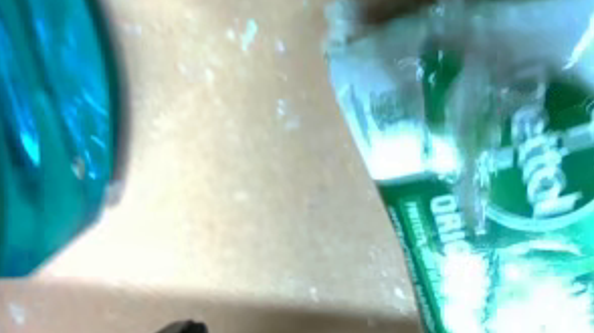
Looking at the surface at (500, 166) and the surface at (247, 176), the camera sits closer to the surface at (500, 166).
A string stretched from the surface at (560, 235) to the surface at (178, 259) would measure 0.098 m.
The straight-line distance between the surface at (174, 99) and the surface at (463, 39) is 0.074 m.
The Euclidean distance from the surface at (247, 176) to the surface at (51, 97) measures 0.044 m.
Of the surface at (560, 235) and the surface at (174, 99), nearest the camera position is the surface at (560, 235).
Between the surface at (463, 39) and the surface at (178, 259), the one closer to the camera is the surface at (463, 39).
